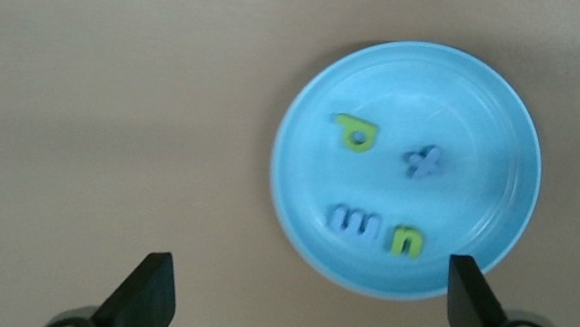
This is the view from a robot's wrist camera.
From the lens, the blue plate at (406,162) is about 14.5in away.
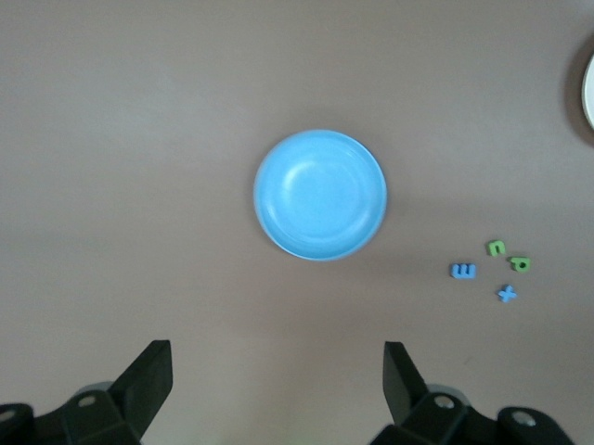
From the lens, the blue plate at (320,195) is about 22.5in away.
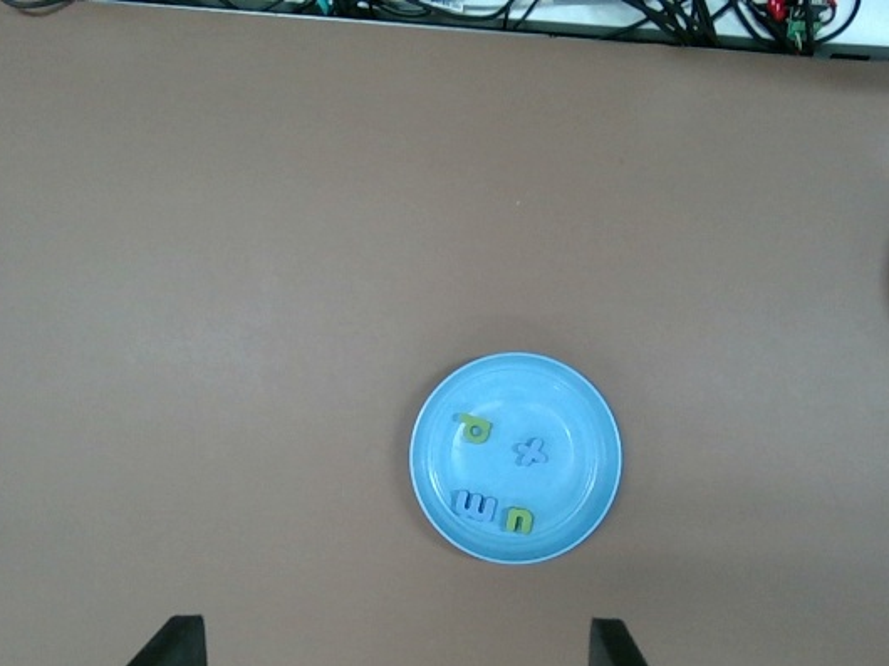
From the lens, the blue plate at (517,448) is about 25.0in away.
